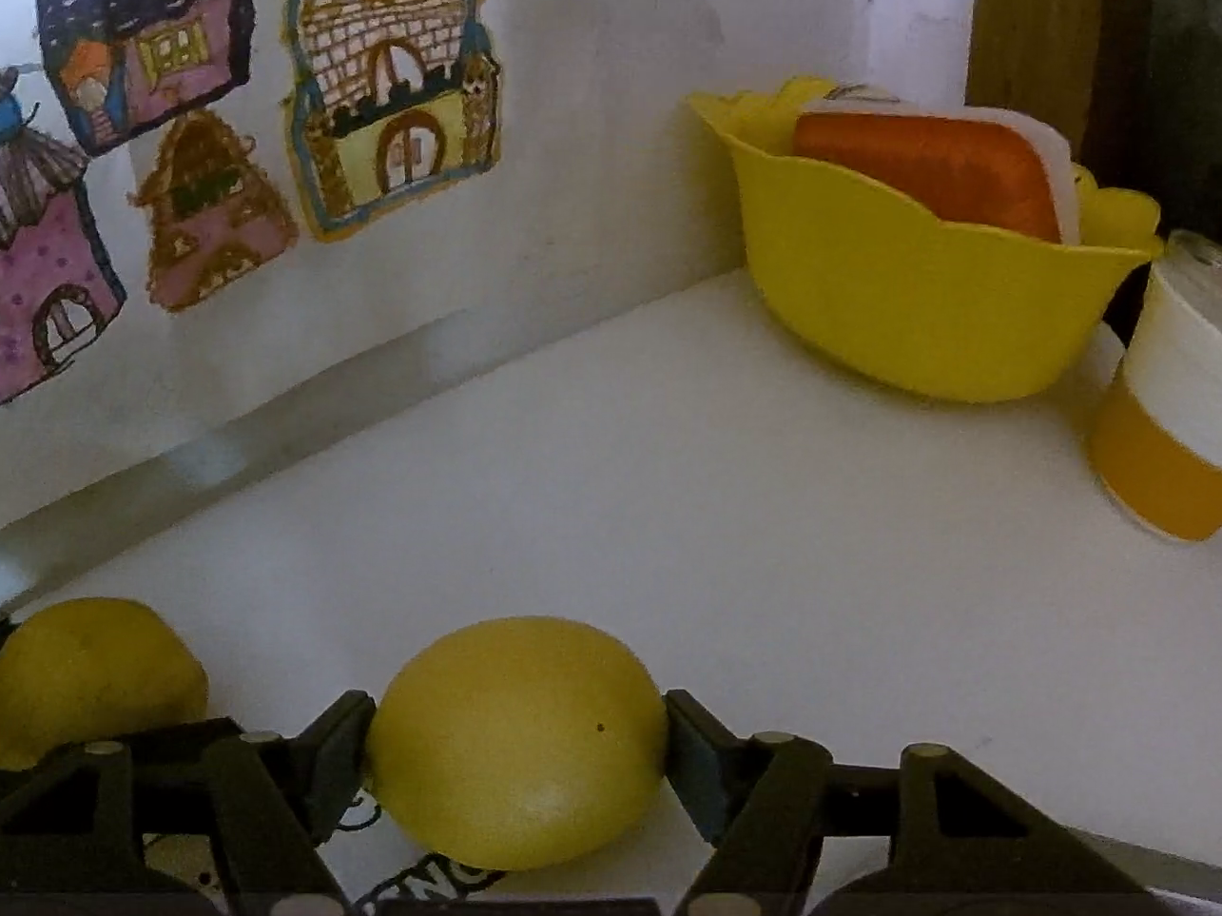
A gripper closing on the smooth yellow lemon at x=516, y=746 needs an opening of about 5.2 cm.
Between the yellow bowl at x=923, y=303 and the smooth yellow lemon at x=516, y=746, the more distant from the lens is the yellow bowl.
